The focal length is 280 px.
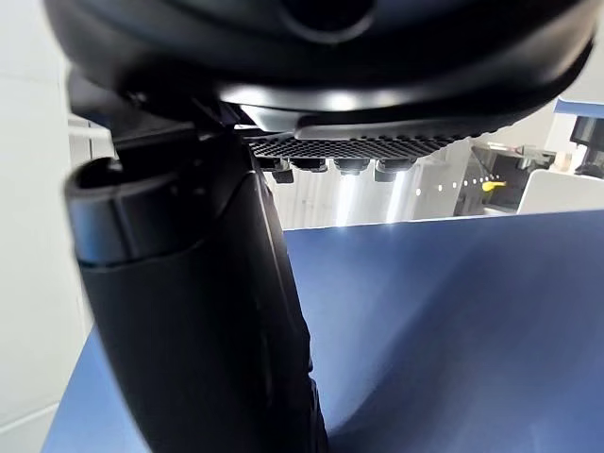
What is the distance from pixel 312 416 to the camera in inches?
3.62

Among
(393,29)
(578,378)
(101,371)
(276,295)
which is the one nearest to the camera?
(393,29)

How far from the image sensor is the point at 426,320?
0.153 meters

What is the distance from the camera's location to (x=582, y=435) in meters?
0.109

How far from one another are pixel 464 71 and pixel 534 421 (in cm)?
14.2

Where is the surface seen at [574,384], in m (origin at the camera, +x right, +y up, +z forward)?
(0.115, -0.066, 0.122)

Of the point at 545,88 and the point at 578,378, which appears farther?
the point at 578,378

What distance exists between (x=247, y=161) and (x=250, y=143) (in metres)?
0.013

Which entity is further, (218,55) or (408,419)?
(408,419)

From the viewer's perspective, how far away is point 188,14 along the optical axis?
0.045 m

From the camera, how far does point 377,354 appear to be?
0.489ft

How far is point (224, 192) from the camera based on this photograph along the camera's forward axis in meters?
0.057

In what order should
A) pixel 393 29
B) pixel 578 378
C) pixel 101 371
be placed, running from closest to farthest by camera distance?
pixel 393 29
pixel 578 378
pixel 101 371

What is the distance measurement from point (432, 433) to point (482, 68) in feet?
0.455

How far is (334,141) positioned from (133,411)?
0.079m

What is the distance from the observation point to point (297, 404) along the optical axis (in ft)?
0.262

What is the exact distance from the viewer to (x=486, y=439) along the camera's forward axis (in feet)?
0.385

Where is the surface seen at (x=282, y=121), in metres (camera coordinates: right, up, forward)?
(-0.006, 0.025, 0.064)

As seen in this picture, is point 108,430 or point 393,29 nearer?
point 393,29

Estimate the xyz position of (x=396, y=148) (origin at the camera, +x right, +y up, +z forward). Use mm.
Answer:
(25, 24, 80)

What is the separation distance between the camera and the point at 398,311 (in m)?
0.160

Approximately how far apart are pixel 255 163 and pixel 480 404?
0.459 ft

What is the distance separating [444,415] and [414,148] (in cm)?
11.8
